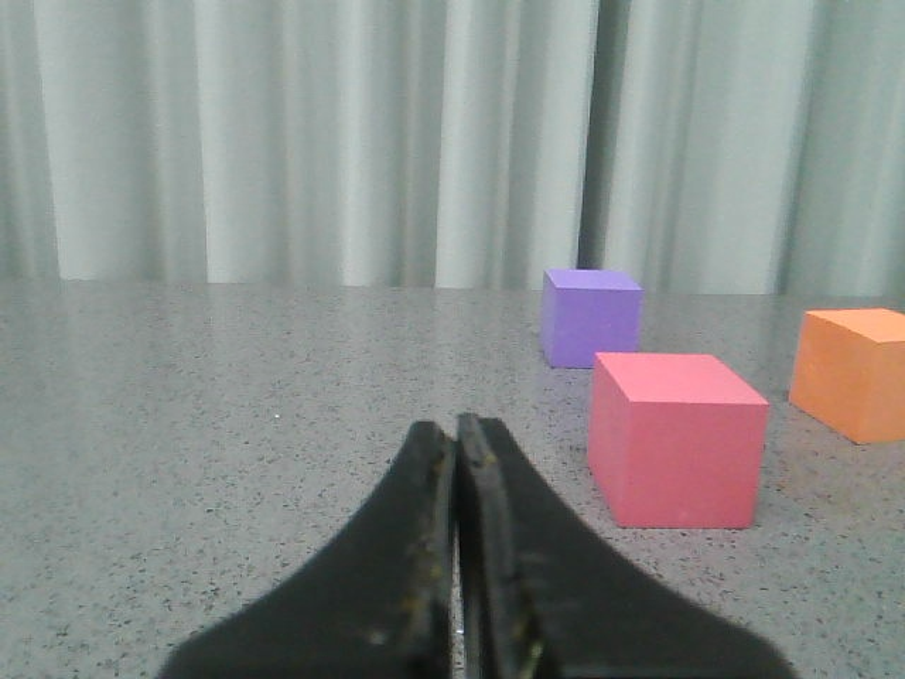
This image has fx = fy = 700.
If the orange cube at (850, 361) tows the purple cube at (591, 304) behind it, which way is the pair heading in the image, left or right?
right
After swapping the positions of the orange cube at (850, 361) and the purple cube at (591, 304) in an editor, which side of the orange cube at (850, 361) is the purple cube at (591, 304) on, right or left?
right
